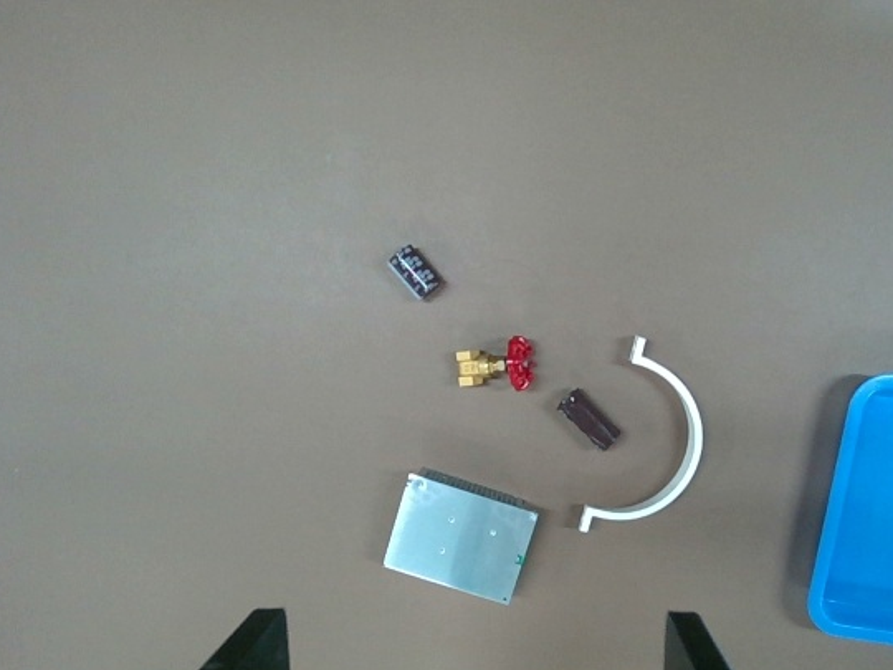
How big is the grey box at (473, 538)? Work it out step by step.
Physical span ≈ 13.0 cm
Edges: (397, 515), (525, 555)
Span in pixels = √((525 - 397)² + (555 - 515)²) = 134 px
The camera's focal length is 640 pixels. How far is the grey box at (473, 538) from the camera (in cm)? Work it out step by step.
Distance = focal length · physical span / span in pixels = 640 · 13.0 / 134 = 62.1 cm
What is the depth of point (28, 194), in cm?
62.9
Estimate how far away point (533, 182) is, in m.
0.614
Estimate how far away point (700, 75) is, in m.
0.597
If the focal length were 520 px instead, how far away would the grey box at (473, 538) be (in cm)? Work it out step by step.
Distance = focal length · physical span / span in pixels = 520 · 13.0 / 134 = 50.4 cm
